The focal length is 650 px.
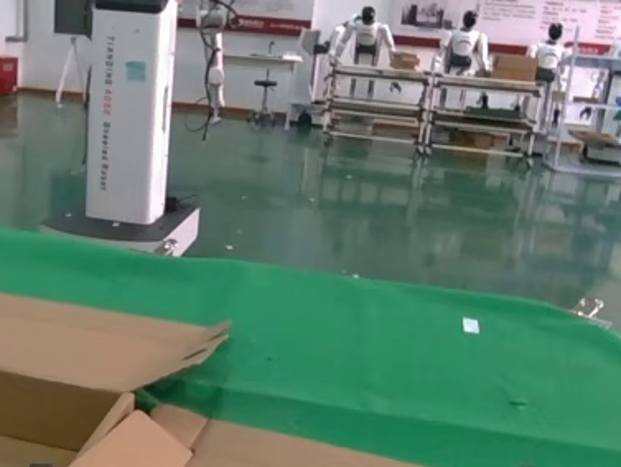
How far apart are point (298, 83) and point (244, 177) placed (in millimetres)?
2306

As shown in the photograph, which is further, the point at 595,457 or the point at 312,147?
the point at 312,147

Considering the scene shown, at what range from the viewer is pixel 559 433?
545 millimetres

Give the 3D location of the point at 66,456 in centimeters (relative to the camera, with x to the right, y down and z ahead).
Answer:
(-16.9, 15.4, 43.3)

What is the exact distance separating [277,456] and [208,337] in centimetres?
17.5

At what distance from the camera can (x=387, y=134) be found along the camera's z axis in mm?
6380

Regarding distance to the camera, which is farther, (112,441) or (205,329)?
(205,329)

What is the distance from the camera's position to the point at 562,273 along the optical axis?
11.413ft

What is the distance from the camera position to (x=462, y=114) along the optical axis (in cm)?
611.8

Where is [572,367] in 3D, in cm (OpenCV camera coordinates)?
(25.1, 12.9, 66.1)

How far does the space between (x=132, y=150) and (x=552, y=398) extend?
214.9cm

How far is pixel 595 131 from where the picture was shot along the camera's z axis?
604.6 centimetres

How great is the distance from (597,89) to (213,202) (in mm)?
4030

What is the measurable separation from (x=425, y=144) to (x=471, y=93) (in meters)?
0.640

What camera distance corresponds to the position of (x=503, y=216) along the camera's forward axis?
14.460 feet

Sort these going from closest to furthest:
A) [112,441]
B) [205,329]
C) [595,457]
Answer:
[112,441], [595,457], [205,329]

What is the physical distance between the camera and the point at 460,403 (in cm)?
57.1

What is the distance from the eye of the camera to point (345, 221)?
12.879 feet

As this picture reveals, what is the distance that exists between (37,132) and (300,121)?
2625mm

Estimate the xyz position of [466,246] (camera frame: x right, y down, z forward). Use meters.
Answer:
(0.862, 0.070, 3.742)

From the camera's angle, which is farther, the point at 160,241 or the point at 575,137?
the point at 575,137

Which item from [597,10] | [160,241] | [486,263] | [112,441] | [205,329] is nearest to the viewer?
[112,441]

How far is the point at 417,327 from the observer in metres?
0.707
